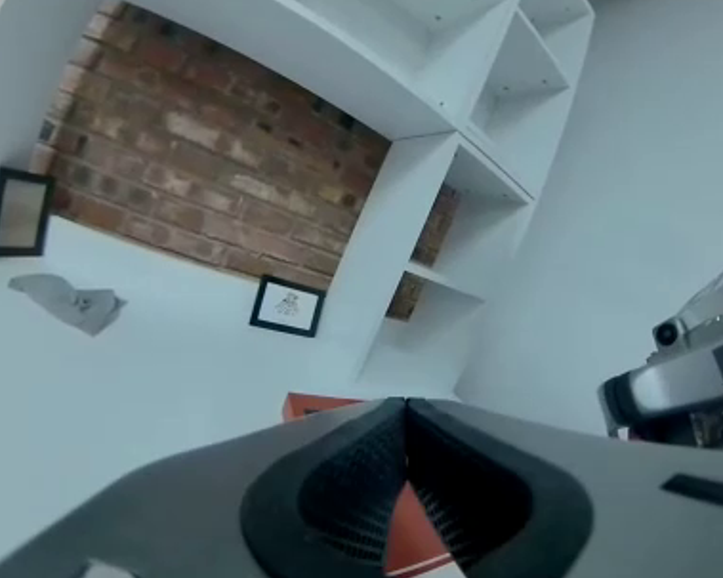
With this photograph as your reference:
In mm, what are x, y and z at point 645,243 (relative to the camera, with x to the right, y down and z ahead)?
(811, -114, 590)

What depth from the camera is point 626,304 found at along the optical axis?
0.62 m

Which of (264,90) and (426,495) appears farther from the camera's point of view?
(264,90)

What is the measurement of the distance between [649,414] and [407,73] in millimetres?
764

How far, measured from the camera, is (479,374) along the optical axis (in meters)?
0.97

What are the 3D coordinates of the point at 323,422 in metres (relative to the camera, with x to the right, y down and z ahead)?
(-0.013, 0.044, 0.092)

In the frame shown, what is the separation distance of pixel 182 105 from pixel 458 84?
0.57 metres

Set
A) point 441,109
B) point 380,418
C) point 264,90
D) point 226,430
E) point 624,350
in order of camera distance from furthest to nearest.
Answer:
point 624,350, point 264,90, point 441,109, point 226,430, point 380,418

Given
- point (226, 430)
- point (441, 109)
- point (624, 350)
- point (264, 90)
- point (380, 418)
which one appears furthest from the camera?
point (624, 350)

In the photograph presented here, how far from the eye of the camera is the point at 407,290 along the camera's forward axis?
901 mm

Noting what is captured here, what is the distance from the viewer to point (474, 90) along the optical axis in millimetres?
417

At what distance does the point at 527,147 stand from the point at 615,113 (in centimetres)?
53.7

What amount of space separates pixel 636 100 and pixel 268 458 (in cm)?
130.2

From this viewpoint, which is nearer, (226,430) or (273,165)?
(226,430)

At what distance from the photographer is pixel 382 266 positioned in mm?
530

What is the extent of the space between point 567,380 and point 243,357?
2.820 feet

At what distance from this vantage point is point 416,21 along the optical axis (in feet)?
1.75

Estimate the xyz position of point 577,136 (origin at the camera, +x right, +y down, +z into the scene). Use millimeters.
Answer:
(786, -556, 795)

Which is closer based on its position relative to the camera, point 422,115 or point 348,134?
point 422,115

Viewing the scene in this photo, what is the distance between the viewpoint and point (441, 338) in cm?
72.3

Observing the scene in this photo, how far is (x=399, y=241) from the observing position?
50.4 cm

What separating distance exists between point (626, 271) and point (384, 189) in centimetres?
73.6

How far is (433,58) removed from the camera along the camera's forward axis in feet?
1.75
